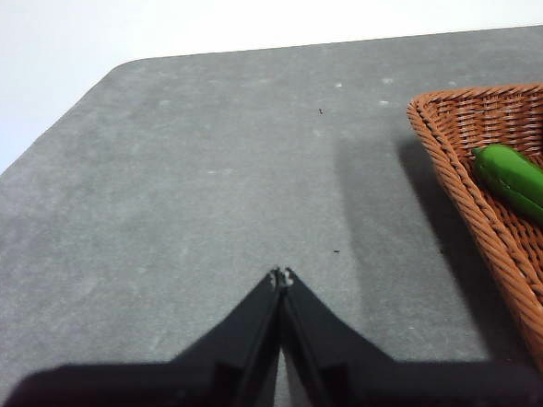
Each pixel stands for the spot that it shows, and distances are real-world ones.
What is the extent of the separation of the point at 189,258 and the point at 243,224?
53 millimetres

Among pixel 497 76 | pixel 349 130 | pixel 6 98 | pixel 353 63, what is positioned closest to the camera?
pixel 349 130

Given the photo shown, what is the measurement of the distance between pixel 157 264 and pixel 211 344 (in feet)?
0.784

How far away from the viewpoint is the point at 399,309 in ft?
0.842

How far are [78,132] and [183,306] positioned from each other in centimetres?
33.8

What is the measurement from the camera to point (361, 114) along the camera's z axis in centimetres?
48.1

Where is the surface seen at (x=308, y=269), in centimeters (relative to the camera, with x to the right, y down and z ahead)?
(2.6, 4.6, 29.2)

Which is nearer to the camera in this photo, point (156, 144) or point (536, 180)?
point (536, 180)

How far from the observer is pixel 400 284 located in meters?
0.272

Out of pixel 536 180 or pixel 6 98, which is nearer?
pixel 536 180

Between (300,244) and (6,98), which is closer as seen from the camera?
(300,244)

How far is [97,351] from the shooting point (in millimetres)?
257

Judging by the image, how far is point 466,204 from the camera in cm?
23.5

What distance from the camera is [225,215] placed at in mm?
352

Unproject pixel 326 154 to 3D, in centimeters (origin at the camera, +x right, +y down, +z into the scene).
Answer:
(5.5, -4.9, 41.7)

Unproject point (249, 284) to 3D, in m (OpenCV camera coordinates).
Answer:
(-0.015, 0.056, 0.287)

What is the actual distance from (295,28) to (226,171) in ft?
1.343

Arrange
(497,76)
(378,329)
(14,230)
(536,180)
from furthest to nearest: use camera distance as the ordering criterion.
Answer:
1. (497,76)
2. (14,230)
3. (536,180)
4. (378,329)

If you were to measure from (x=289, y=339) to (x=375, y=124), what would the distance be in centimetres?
38.7

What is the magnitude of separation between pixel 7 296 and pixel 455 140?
1.224 feet

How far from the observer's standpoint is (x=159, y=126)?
0.510 metres

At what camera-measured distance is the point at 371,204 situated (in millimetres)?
344

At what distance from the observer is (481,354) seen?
0.746 feet
